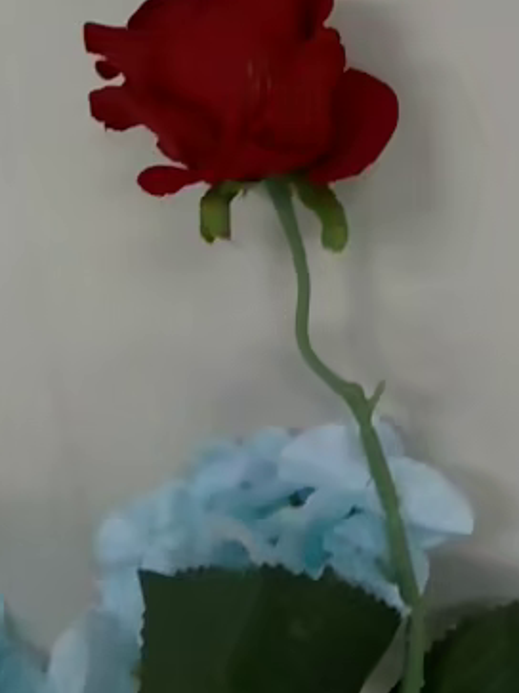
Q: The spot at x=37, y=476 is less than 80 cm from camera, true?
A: Yes
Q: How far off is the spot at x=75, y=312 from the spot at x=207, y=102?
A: Roughly 15 cm in a straight line.
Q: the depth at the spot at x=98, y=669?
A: The spot at x=98, y=669 sits about 27 cm away.
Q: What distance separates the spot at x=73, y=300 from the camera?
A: Its depth is about 33 cm.
